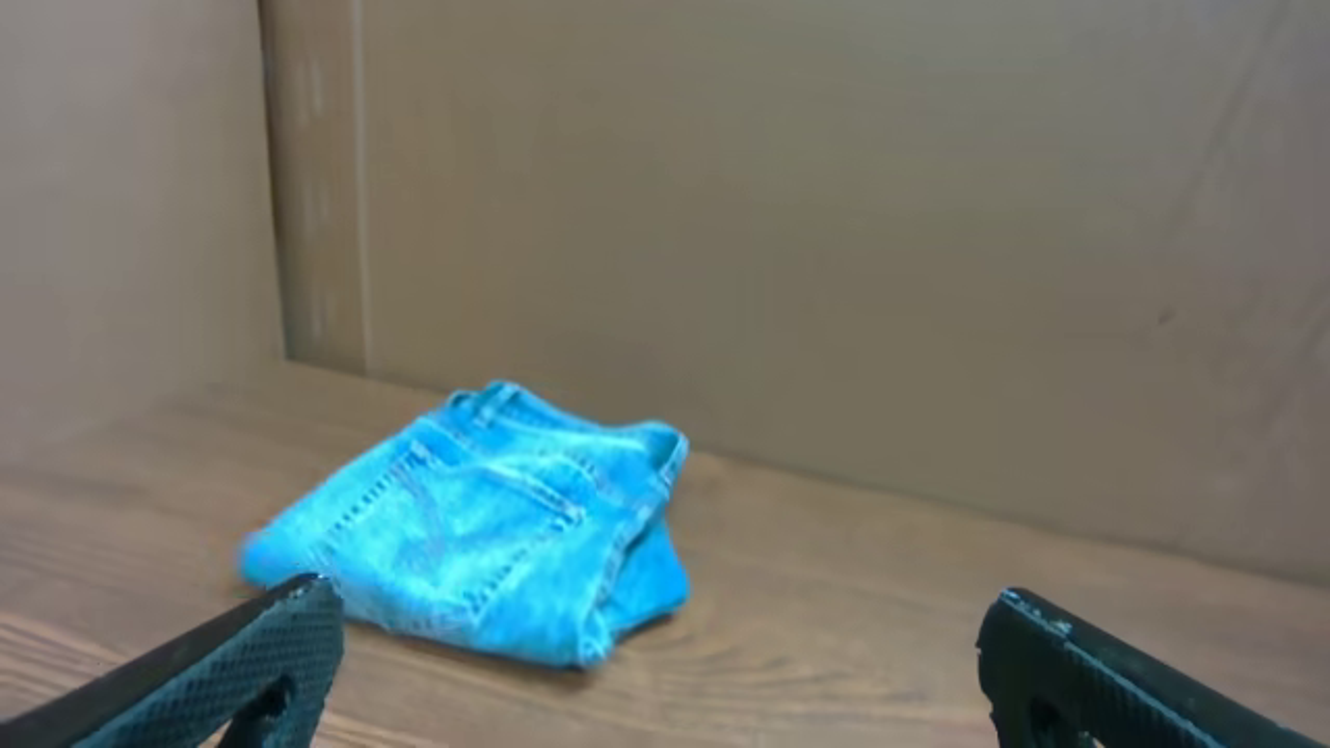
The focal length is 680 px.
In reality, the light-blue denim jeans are 0.237 meters wide.
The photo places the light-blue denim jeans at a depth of 0.429 meters.
